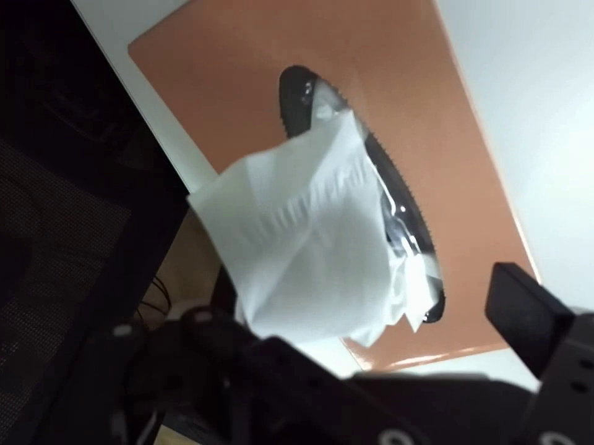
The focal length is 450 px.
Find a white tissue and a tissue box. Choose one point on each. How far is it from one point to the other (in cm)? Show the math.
White tissue: at (289, 209), depth ≈ 14.1 cm
Tissue box: at (211, 56), depth ≈ 18.3 cm
Gap in the image plane ≈ 7.0 cm
Depth gap = 18.3 − 14.1 = 4.2 cm
Distance = √(gap in the image plane² + depth gap²) = √(7.0² + 4.2²) = 8.2 cm
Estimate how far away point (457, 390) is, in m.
0.093
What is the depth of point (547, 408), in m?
0.077
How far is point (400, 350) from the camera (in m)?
0.269
